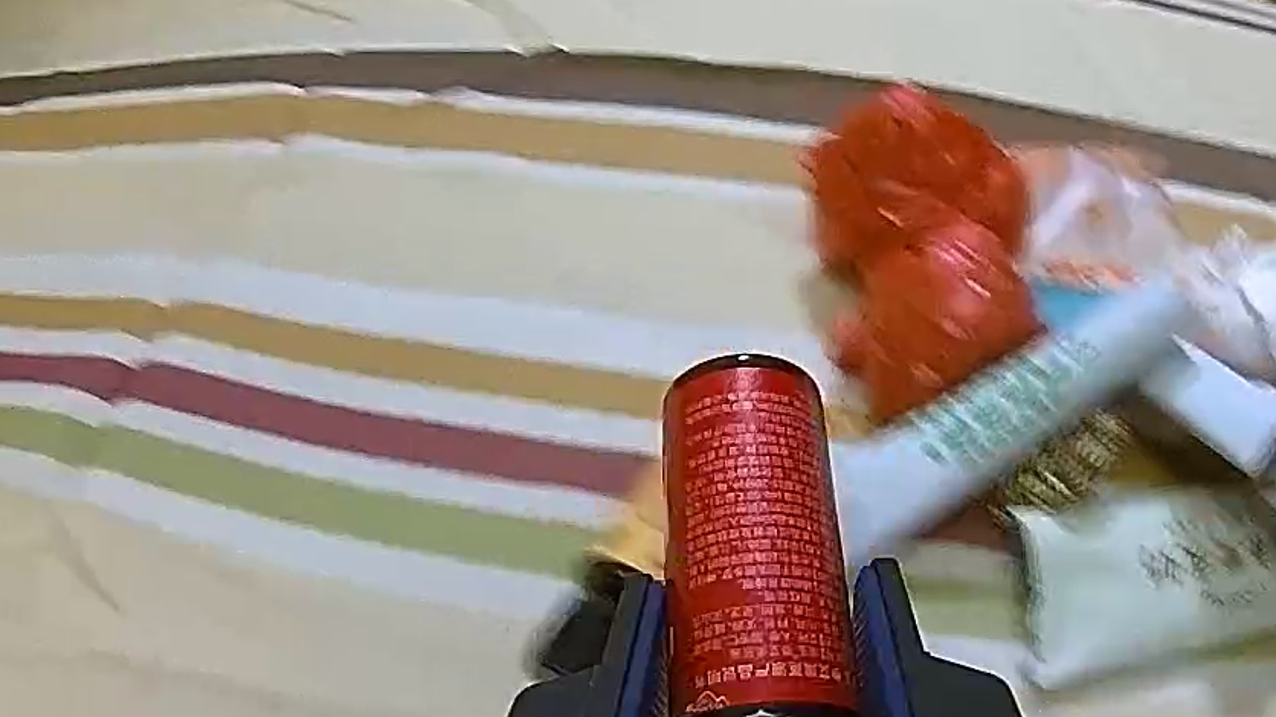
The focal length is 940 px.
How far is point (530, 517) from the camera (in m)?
0.178
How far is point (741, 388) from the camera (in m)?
0.128
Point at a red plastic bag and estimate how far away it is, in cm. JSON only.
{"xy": [902, 168], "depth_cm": 20.5}
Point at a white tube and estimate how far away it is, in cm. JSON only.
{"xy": [919, 472], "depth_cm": 17.3}
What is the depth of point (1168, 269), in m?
0.222
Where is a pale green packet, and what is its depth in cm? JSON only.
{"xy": [1140, 574], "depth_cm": 16.3}
